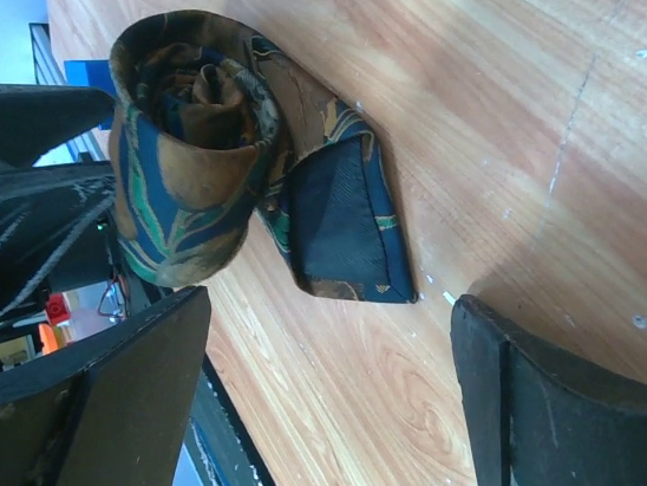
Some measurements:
[request] Does the blue block at (86,72) come after or before the image centre in a right-to-left scan?
[reply] after
[request] Answer true or false: in the wrist camera view, the gripper is to the right of the blue block at (86,72).
[reply] true
